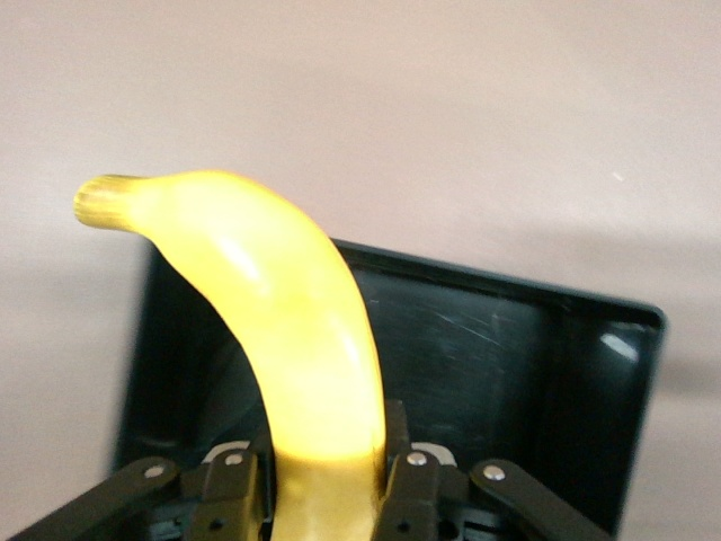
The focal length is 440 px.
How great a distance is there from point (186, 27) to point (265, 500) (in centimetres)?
35.8

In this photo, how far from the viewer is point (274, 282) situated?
0.118 metres

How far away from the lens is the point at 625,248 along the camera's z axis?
1.215ft

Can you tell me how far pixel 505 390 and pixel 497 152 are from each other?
19.9cm

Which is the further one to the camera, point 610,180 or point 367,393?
point 610,180

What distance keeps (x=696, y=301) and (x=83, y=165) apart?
0.524 meters

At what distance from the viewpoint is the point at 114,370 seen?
351 millimetres

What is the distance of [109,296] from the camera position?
1.143 ft

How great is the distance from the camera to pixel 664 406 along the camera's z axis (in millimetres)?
379

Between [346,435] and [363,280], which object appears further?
[363,280]

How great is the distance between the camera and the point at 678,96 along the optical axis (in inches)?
14.45

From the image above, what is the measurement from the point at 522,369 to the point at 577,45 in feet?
0.901

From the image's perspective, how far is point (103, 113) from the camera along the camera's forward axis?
1.120 ft

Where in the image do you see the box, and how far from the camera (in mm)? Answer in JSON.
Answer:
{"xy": [496, 361], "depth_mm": 367}

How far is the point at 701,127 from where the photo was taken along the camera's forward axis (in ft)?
1.211

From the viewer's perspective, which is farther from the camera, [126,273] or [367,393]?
[126,273]

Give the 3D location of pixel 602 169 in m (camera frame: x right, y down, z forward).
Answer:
(0.201, -0.089, 0.367)

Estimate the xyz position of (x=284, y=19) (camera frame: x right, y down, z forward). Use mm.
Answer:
(-64, -204, 346)

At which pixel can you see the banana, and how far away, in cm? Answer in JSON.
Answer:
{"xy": [282, 338], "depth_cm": 11.9}
